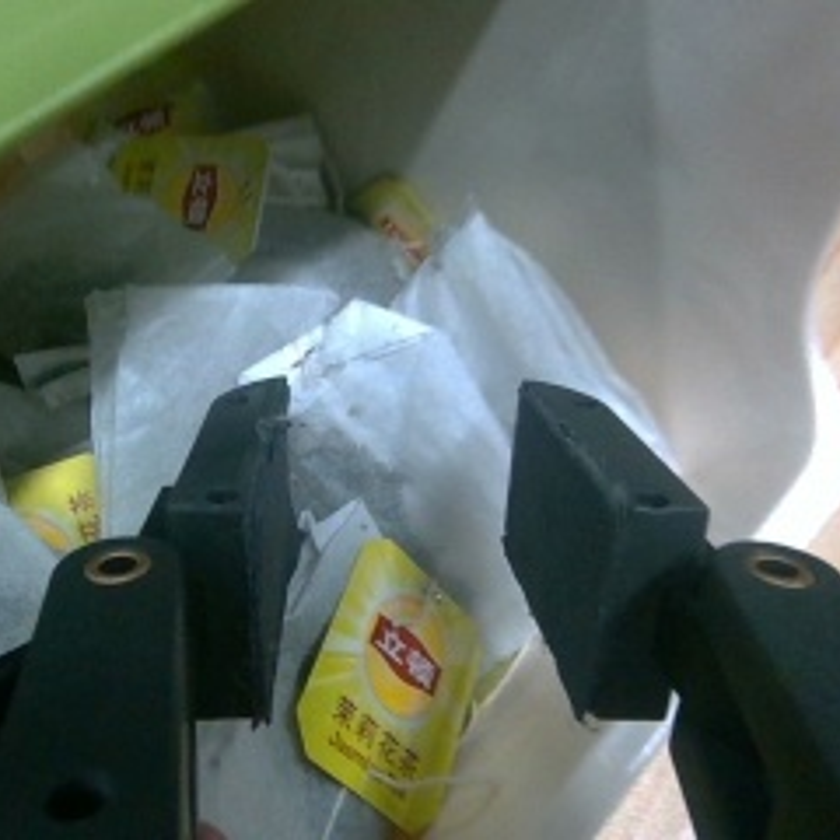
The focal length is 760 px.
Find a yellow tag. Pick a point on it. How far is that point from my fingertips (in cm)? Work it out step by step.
Where the fingertips would meet: pixel (397, 471), depth ≈ 11.4 cm
Yellow tag: pixel (379, 708), depth ≈ 9.7 cm
Forward = object depth - fingertip depth = 9.7 - 11.4 = -1.7 cm
Right of the fingertips ≈ -0.4 cm
Down from the fingertips ≈ 2.9 cm
Total distance = √(forward² + right² + down²) = √((-1.7)² + (-0.4)² + 2.9²) = 3.4 cm
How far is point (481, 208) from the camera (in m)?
0.140
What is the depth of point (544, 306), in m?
0.124
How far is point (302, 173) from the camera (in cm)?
15.7
